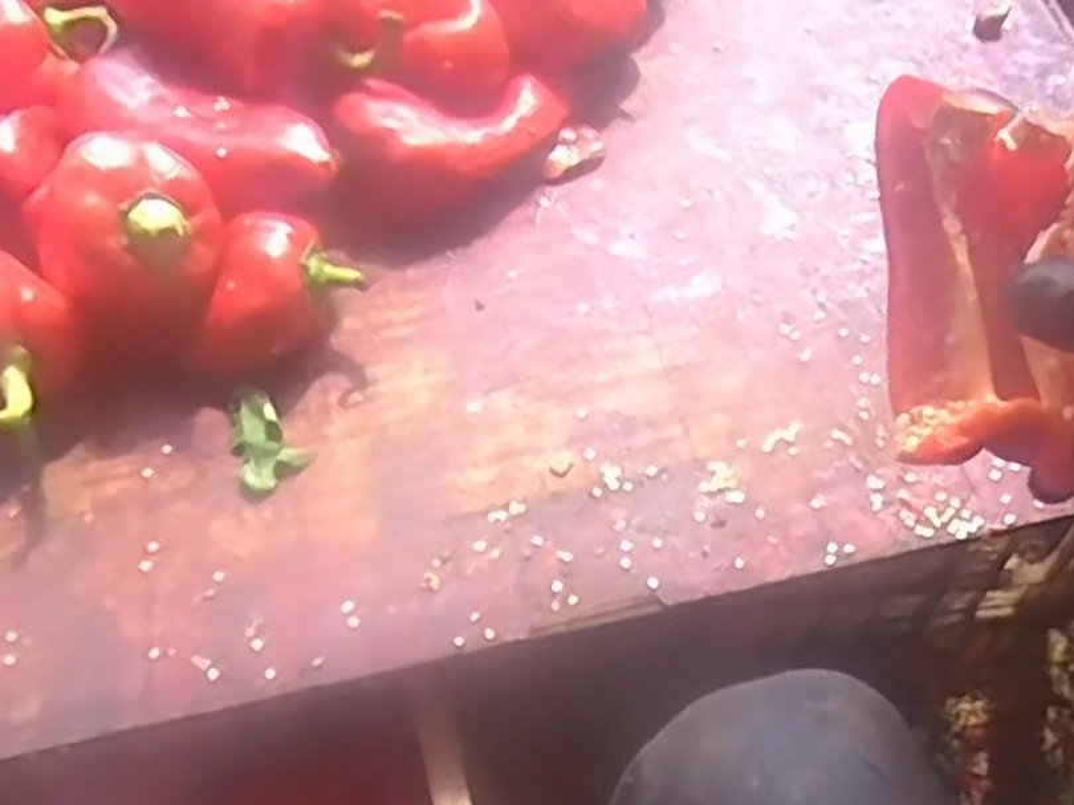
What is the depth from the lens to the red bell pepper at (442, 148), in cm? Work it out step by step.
Opposite edges: (328, 130), (564, 126)
Actual size across the line of sight ≈ 12.7 cm
Size in pixels = √((564 − 328)² + (130 − 126)²) = 236 px
Focal length ≈ 1020 px
Distance = focal length × actual size / size in pixels = 1020 × 12.7 / 236 = 54.9 cm
